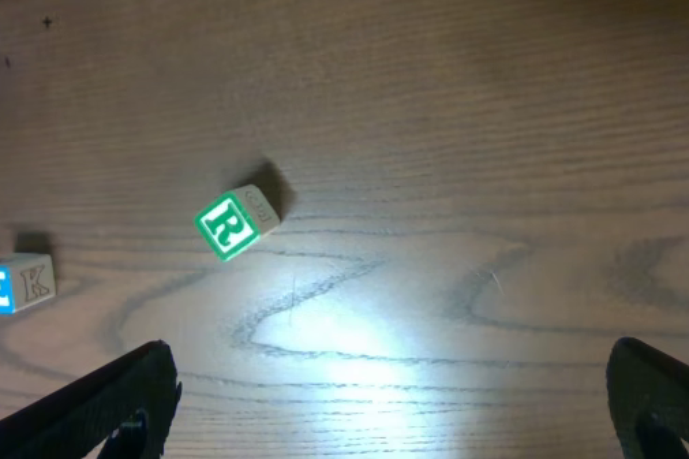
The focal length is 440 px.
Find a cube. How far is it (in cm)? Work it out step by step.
Pixel: (11, 283)
Edge pixels: (5, 259), (18, 310)
Size in pixels = √((18 - 5)² + (310 - 259)²) = 53 px
True size ≈ 3.2 cm
Depth = focal length · true size / size in pixels = 440 · 3.2 / 53 = 26.6 cm
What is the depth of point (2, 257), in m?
0.295
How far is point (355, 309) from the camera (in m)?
0.268
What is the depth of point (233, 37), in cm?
25.0
